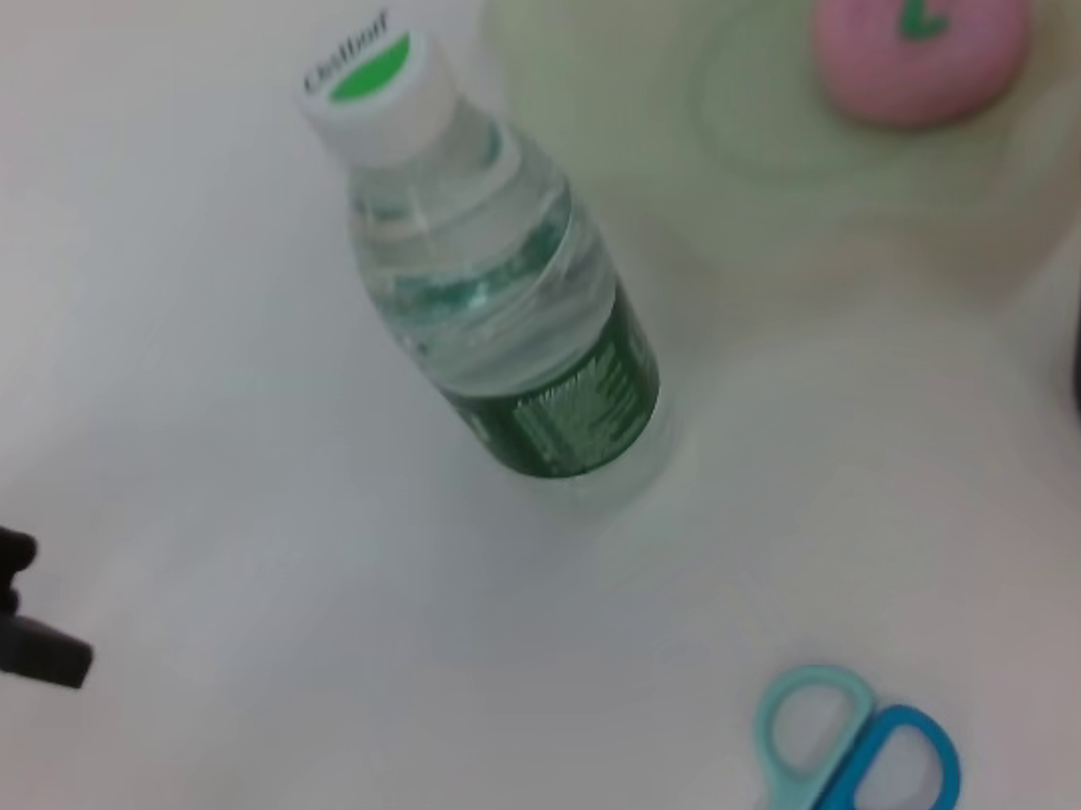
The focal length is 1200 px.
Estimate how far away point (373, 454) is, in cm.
41.5
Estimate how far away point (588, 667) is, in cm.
35.1
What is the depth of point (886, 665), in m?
0.323
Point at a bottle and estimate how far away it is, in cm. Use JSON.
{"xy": [500, 319], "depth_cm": 29.3}
